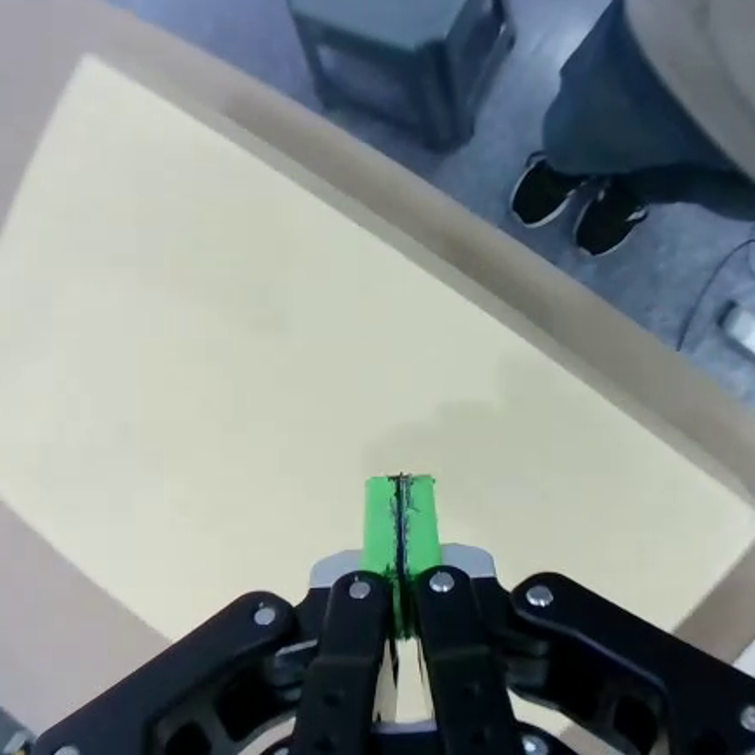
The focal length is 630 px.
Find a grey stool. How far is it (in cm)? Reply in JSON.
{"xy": [397, 2], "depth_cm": 81.6}
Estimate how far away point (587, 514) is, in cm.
22.8
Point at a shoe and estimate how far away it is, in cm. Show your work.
Position in the image: (609, 216)
Opposite edges: (590, 203), (625, 238)
Apparent size = √((625 - 590)² + (238 - 203)²) = 49 px
True size ≈ 9.5 cm
Distance = focal length · true size / apparent size = 630 · 9.5 / 49 = 122.1 cm
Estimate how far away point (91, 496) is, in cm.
25.3
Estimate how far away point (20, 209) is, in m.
0.234
